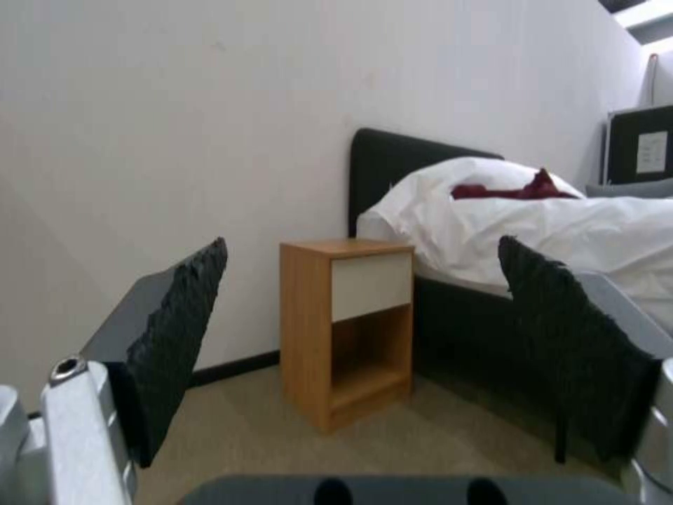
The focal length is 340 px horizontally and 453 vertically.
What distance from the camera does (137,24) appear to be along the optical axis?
1.153 meters

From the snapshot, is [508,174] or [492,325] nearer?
[492,325]

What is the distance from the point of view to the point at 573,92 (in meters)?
3.138

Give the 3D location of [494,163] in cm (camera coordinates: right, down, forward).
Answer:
(73.3, -31.8, 159.4)

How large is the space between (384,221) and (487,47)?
158.2 centimetres

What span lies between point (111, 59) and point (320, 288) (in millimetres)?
901

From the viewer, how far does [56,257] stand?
1067 mm

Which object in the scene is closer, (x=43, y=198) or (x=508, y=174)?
(x=43, y=198)

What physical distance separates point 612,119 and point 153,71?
14.177 ft

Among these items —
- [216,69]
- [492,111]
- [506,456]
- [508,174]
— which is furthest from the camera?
[492,111]

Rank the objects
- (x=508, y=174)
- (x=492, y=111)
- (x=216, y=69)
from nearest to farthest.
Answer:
(x=216, y=69) < (x=508, y=174) < (x=492, y=111)

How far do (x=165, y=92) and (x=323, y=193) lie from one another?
0.732 meters

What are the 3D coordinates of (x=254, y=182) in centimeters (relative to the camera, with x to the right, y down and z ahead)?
(-35.4, -22.7, 144.2)

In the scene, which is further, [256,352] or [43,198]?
[256,352]

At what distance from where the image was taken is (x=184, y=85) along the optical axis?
125.2 cm

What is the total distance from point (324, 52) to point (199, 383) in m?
1.217

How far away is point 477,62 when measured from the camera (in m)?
2.252

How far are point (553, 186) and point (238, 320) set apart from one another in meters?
1.338

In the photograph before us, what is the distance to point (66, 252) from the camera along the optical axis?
1.083 metres

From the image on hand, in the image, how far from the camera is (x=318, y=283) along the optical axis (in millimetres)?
1083

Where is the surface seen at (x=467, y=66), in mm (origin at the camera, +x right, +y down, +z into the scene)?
(841, -912, 2204)

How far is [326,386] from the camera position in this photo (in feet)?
3.529

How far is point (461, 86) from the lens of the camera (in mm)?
2178
